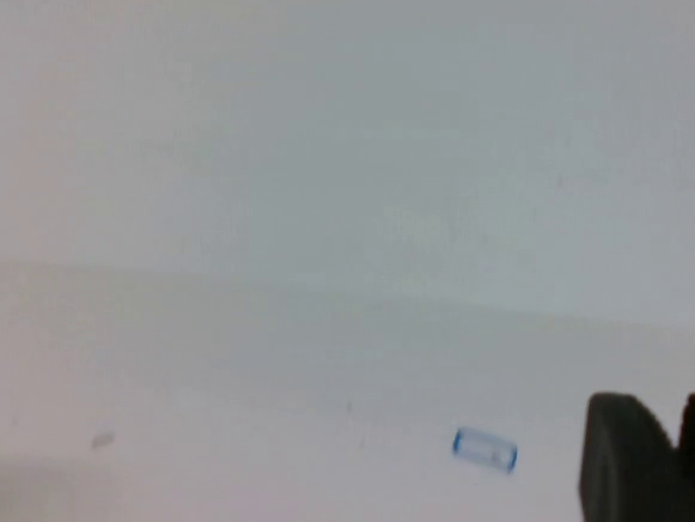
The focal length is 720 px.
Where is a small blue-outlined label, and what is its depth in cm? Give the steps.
Position in the image: (485, 449)
Opposite edges: (454, 439), (516, 459)
Span in the image = √((516 − 454)² + (459 − 439)²) = 65 px
Real span ≈ 3.7 cm
Distance from the camera = focal length × real span / span in the image = 720 × 3.7 / 65 = 41.0 cm
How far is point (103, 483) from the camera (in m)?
0.36
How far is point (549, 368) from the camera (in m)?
0.51
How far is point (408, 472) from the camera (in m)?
0.40
